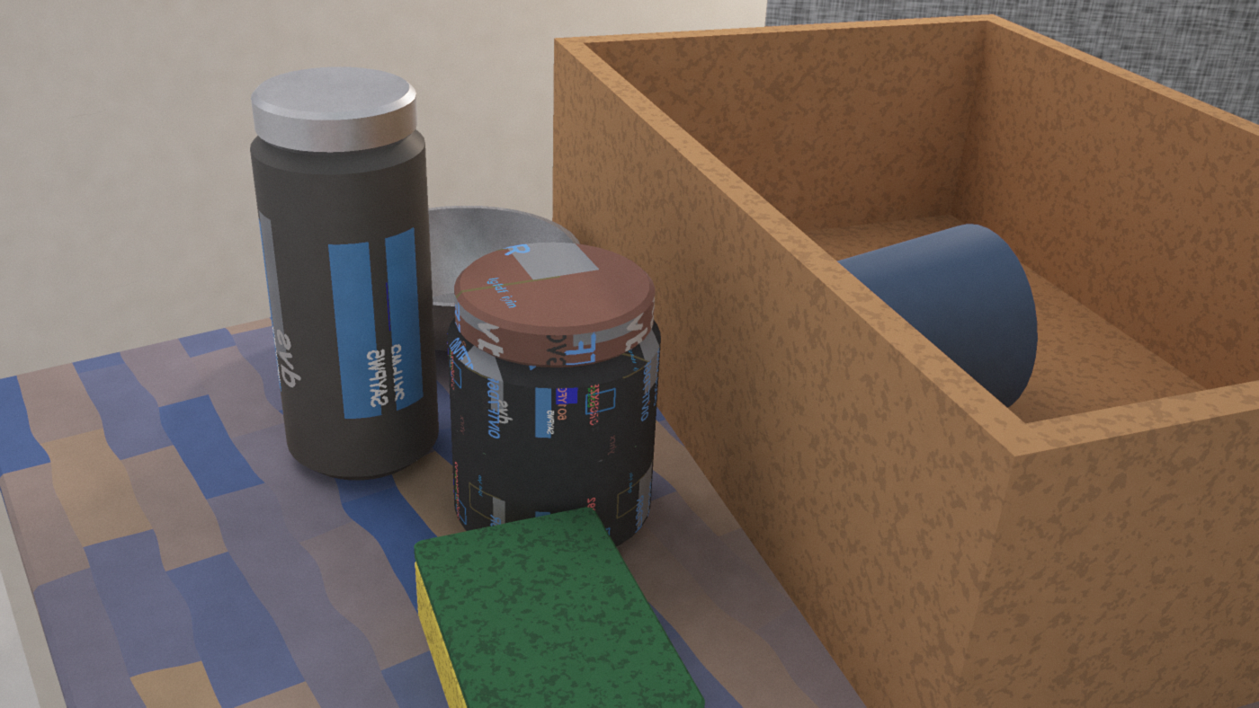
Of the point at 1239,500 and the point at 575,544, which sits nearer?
the point at 1239,500

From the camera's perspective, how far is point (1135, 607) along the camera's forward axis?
32.8 centimetres

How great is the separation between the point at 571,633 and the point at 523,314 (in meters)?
0.102

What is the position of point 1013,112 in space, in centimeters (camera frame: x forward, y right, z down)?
(64.7, 21.1, -13.3)

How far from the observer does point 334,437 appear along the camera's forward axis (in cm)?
44.4

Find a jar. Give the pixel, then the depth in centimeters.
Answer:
(347, 267), 41.0 centimeters

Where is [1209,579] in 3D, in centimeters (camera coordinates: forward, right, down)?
(33.5, 16.5, 6.4)

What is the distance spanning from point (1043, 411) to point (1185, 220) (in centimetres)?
11.5

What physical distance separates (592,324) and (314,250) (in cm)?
10.5

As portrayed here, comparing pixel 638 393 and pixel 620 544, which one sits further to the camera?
pixel 620 544

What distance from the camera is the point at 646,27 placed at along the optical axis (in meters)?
1.049

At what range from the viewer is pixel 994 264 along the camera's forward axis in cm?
47.2

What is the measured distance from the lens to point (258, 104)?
0.394m

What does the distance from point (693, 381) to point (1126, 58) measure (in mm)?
2675

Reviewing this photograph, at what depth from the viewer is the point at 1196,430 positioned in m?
0.299

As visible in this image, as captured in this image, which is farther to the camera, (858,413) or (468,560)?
(468,560)

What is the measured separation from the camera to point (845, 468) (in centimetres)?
36.1

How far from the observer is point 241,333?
21.99 inches
